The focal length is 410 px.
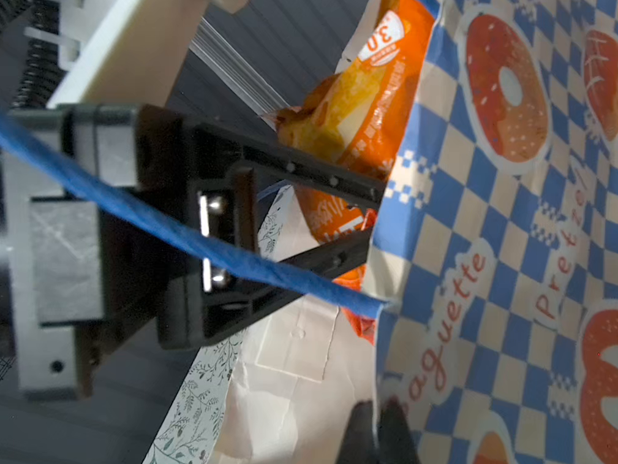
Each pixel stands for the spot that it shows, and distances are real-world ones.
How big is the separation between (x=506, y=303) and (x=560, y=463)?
0.046 metres

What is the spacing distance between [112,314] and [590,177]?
15.7 centimetres

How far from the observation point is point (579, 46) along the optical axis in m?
0.139

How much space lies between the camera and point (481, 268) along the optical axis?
107mm

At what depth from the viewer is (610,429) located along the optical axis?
122 millimetres

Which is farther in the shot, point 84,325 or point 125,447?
point 125,447

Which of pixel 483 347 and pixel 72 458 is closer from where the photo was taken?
pixel 483 347

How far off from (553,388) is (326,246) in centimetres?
8.4

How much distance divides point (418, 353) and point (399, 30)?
0.104 m

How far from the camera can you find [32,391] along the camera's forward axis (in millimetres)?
113

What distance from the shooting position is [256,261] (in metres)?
0.102

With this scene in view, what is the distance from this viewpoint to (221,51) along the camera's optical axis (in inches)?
32.96

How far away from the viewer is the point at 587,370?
0.124 metres

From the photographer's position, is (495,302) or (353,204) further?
(353,204)

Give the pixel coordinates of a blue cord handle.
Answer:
(67, 163)

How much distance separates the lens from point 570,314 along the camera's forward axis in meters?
0.125

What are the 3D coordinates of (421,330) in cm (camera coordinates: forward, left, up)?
(9.7, -2.7, -2.1)

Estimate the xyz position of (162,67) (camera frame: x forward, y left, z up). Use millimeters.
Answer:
(144, 47, 52)
